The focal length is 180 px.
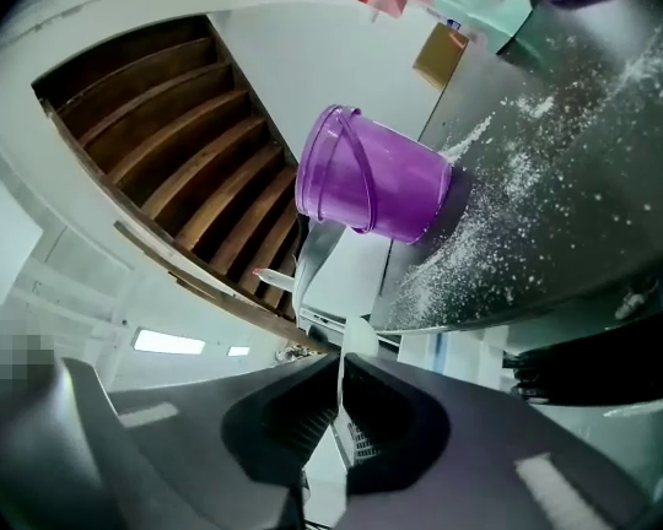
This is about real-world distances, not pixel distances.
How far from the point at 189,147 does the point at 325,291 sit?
123.4 centimetres

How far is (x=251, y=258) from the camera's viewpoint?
1428mm

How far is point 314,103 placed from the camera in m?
1.081

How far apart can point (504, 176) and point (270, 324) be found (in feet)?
5.356

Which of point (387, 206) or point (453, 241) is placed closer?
point (453, 241)

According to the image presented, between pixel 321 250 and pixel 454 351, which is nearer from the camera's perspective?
pixel 454 351

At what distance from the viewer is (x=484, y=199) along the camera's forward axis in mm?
106

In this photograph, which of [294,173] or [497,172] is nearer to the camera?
[497,172]

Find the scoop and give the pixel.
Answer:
[355, 337]

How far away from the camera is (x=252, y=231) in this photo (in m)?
1.294

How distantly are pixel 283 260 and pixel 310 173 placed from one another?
1575 millimetres

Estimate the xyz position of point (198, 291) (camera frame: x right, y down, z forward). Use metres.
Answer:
(-1.203, 0.236, 1.493)

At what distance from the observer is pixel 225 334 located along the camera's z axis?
3292 mm

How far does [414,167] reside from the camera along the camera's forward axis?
0.176 m

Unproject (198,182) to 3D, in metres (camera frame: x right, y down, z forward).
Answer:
(-0.812, -0.495, 0.950)

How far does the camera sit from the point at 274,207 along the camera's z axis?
57.99 inches

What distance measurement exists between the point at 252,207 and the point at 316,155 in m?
1.366

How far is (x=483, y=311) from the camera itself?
0.262 ft
